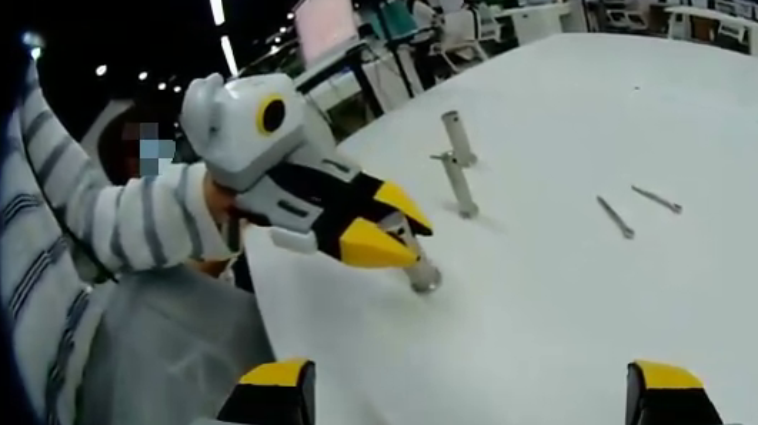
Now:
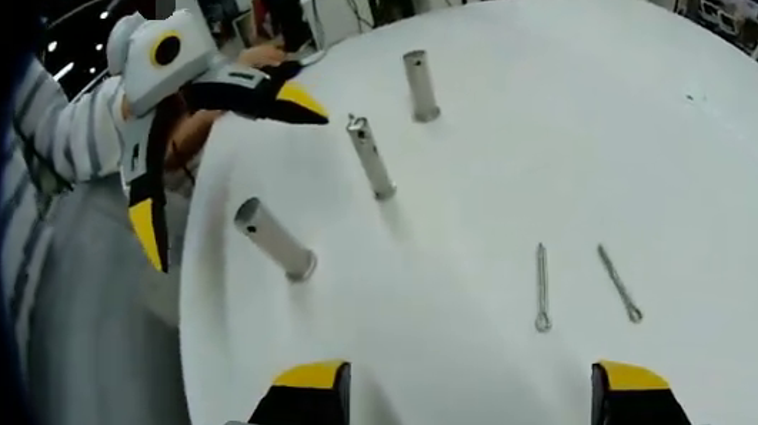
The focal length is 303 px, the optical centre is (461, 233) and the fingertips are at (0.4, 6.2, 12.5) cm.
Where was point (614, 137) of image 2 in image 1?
[602, 131]
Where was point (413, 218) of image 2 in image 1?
[502, 220]
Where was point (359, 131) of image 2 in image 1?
[452, 158]
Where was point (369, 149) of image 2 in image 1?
[457, 174]
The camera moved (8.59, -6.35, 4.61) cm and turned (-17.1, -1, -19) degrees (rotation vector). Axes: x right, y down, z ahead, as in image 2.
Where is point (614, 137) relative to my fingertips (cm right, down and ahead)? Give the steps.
Match in image 1: (602, 131)
Lens distortion: too large to triangulate
Depth by eye ≈ 22.7 cm
Right of the camera ≈ 13.1 cm
Down from the camera ≈ -8.2 cm
Offset = (right, down, depth) - fingertips = (13.1, -8.2, 22.7) - (0.4, 6.2, 12.5) = (12.7, -14.4, 10.2) cm
Is that point where the fingertips would close? no
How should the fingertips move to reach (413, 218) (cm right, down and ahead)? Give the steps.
Match in image 1: (502, 220)
Lens distortion: small
Without the rotation = (502, 220) rotated by (17.1, 1, 19) degrees = (527, 143)
Shift in x = 527 - 413 = 114 px
Pixels from centre = 527 - 461 = 66 px
Depth = (focal length · move right - pixels from centre · move ahead) / shift = (303 · 8.59 - 66 · 4.61) / 114 = (2602.77 - 304.26) / 114 = 2298.51 / 114 = 20.2 cm
Right of the camera = (x - centre x) · depth / focal length = (413 - 461) · 20.2 / 303 = -3.2 cm
Down from the camera = (y - centre y) · depth / focal length = (218 - 233) · 20.2 / 303 = -1.0 cm
Offset = (right, down, depth) - fingertips = (-3.2, -1.0, 20.2) - (0.4, 6.2, 12.5) = (-3.6, -7.2, 7.7) cm
Is that point where the fingertips would close? no
